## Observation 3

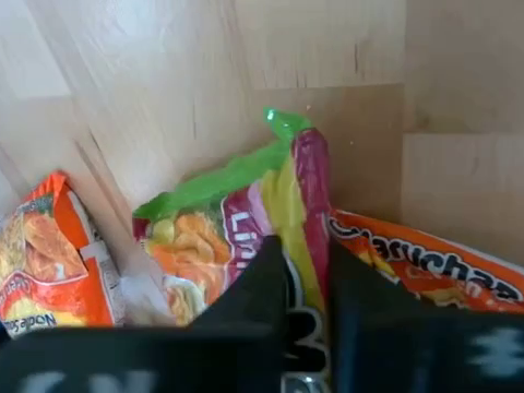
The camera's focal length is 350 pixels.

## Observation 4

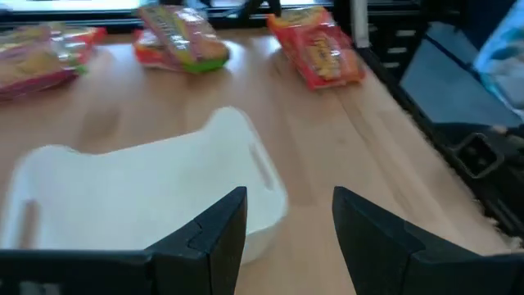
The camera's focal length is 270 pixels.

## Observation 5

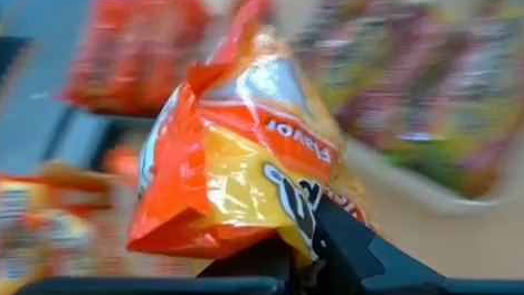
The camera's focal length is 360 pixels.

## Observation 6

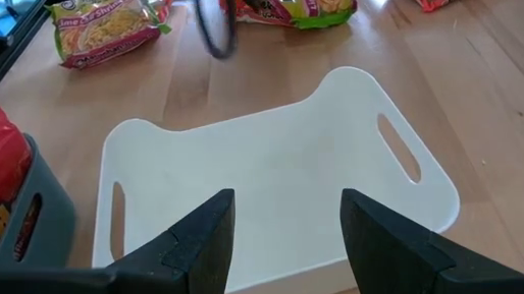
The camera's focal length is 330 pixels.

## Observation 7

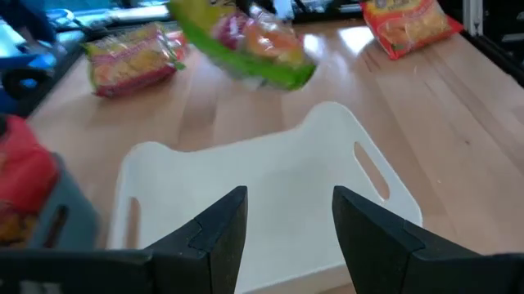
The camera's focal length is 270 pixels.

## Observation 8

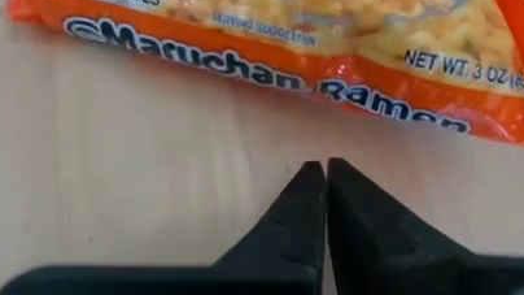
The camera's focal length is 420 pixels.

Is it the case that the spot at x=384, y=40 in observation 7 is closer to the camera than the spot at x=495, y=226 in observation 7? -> No.
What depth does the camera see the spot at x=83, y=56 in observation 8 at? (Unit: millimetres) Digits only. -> 116
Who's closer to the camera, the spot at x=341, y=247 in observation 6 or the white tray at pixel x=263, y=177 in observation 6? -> spot at x=341, y=247 in observation 6
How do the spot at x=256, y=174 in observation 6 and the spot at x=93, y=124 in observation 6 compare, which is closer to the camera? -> spot at x=256, y=174 in observation 6
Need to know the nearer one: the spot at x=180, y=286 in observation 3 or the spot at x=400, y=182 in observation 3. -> spot at x=400, y=182 in observation 3
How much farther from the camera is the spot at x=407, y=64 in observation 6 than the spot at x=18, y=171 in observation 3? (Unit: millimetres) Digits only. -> 145
